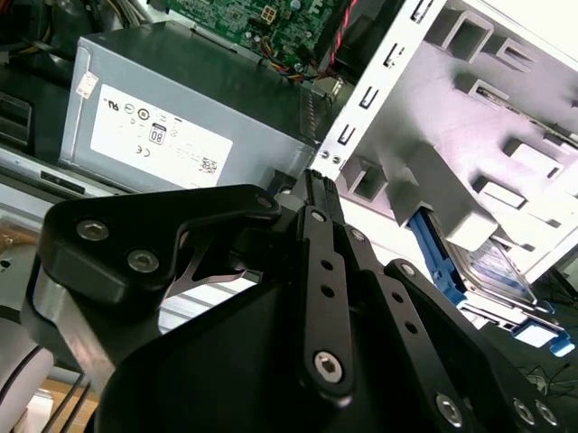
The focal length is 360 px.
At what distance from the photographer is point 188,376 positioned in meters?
0.059

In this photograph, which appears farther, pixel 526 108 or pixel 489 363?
pixel 526 108

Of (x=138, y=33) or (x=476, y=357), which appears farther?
(x=138, y=33)

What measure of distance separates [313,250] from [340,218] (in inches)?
1.60

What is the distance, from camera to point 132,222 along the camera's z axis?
8.2 centimetres

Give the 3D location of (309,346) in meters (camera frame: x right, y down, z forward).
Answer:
(0.004, 0.025, 0.066)

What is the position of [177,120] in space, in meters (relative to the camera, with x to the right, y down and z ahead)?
(-0.063, -0.054, 0.204)

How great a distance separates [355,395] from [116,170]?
20.4 centimetres

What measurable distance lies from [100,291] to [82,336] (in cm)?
1.0

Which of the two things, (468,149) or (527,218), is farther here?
(527,218)

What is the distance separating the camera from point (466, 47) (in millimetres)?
290

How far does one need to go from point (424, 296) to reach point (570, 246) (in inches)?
17.40

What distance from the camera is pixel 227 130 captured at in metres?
0.206

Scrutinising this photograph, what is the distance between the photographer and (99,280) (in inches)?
2.71

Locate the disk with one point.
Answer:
(493, 266)

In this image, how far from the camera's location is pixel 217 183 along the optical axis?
22.4 centimetres

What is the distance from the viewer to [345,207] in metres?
0.415

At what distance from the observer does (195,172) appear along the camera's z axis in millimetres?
221
